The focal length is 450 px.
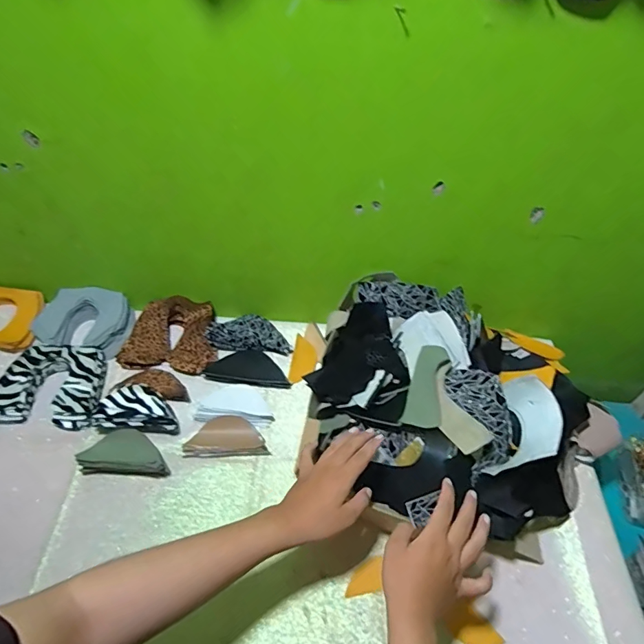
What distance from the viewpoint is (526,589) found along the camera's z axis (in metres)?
0.583

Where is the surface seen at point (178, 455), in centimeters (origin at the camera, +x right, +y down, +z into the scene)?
(-21.4, 19.8, 67.2)

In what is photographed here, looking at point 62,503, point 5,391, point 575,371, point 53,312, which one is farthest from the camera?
point 575,371

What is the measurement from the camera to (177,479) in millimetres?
653

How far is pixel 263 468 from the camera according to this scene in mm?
674

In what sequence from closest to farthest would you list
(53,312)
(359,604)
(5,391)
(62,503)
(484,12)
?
1. (484,12)
2. (359,604)
3. (62,503)
4. (5,391)
5. (53,312)

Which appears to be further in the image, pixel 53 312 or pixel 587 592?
pixel 53 312

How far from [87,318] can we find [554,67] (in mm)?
800

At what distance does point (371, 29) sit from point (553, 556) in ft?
2.269

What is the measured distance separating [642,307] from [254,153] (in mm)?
689

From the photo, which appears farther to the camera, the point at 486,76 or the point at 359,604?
the point at 359,604

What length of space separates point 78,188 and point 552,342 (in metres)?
0.836

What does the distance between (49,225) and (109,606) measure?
1.965 ft

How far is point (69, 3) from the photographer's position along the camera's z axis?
0.505m

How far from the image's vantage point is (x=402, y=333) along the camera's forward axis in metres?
0.718

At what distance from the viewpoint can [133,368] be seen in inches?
30.29

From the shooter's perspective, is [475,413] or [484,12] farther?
[475,413]

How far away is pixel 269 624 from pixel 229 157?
0.614m

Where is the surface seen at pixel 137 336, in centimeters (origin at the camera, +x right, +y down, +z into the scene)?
(-32.1, 2.5, 78.4)

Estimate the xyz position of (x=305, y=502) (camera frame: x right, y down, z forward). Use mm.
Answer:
(-17, 193, 480)

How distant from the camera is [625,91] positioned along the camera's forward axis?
0.511 meters

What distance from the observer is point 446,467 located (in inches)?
21.09

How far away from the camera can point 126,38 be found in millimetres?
559
